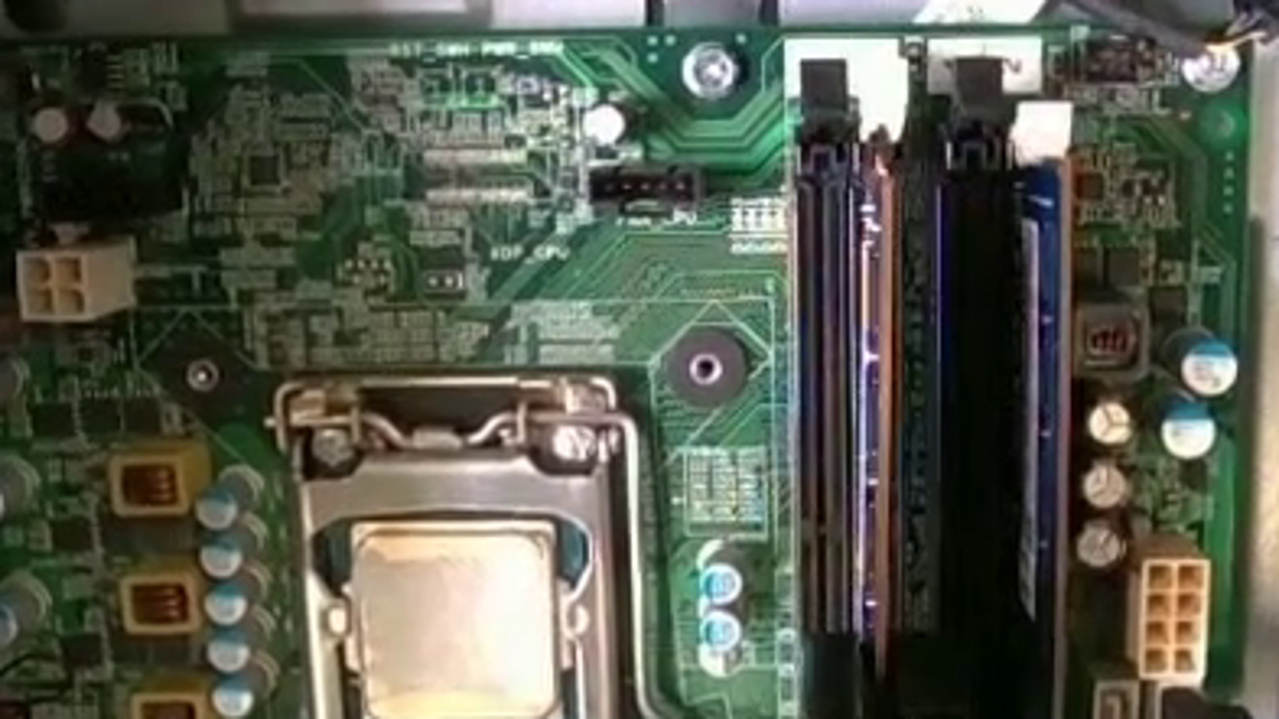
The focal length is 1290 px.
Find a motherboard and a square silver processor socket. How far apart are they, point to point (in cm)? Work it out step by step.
Motherboard: at (278, 450), depth ≈ 19.1 cm
Square silver processor socket: at (453, 600), depth ≈ 19.1 cm
Difference across the image ≈ 3.4 cm
Depth difference = 19.1 - 19.1 = 0.0 cm
Total distance = √(difference across the image² + depth difference²) = √(3.4² + 0.0²) = 3.4 cm
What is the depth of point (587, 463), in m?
0.19
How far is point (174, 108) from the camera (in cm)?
18.5
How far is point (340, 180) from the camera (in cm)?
18.6
